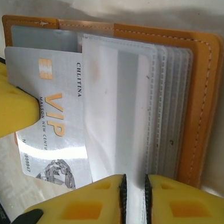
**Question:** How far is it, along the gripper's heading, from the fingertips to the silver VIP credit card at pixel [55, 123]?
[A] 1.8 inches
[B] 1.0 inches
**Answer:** A

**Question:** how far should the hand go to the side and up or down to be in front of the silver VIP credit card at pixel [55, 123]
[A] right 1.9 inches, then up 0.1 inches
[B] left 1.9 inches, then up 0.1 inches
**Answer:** B

